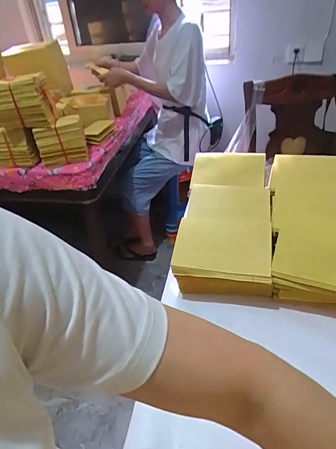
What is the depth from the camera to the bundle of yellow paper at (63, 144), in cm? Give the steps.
Edges: (36, 145), (85, 135)
Real size parallel to the image plane: about 18.1 cm
Size in the image = sqrt((85 - 36)^2 + (145 - 135)^2) = 50 px
Focal length: about 330 px
Depth = focal length * real size / size in the image = 330 * 18.1 / 50 = 119.5 cm
